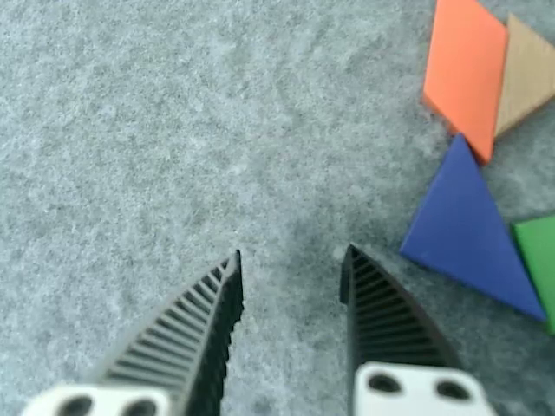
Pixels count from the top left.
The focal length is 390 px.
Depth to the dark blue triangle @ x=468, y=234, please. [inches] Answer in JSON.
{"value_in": 4.9}
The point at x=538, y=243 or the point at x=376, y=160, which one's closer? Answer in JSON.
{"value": "point at x=538, y=243"}
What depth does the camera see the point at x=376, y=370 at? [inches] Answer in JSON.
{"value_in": 3.0}
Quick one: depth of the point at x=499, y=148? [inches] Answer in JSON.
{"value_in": 5.6}
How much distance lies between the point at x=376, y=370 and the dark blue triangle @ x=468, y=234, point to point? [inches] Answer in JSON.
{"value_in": 2.7}
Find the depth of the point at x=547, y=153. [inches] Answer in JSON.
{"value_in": 5.5}
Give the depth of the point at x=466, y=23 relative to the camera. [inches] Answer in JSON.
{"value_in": 5.7}
